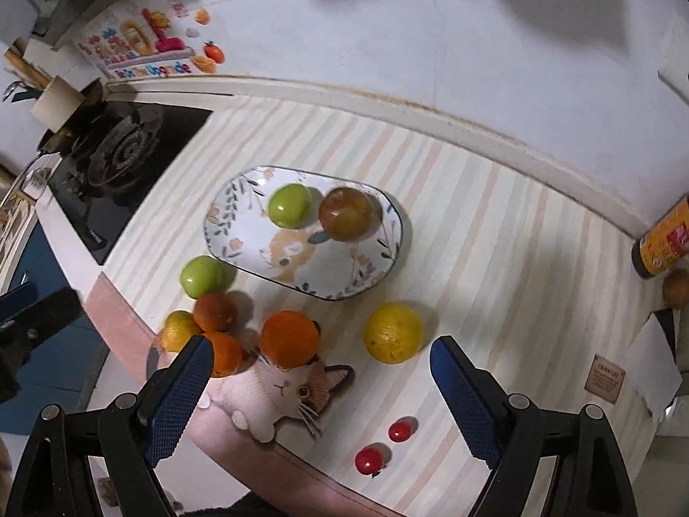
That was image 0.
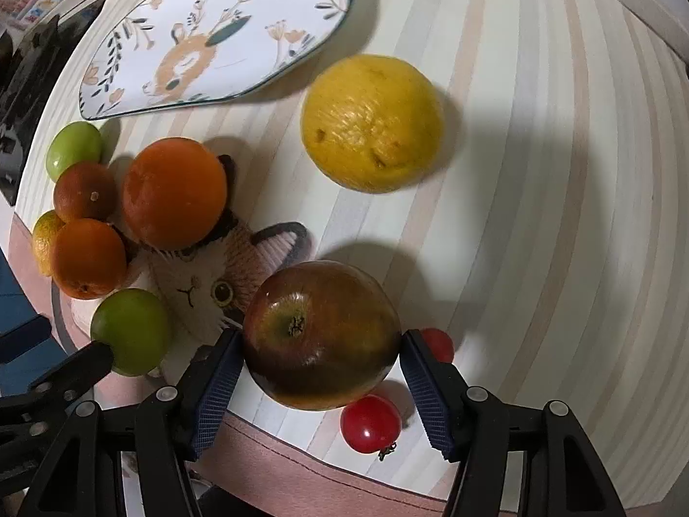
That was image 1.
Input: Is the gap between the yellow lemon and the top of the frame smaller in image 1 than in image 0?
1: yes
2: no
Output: 1
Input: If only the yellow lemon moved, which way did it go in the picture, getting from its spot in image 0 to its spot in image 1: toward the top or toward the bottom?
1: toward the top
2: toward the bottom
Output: 1
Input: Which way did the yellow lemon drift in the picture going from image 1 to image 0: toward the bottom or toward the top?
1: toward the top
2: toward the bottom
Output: 2
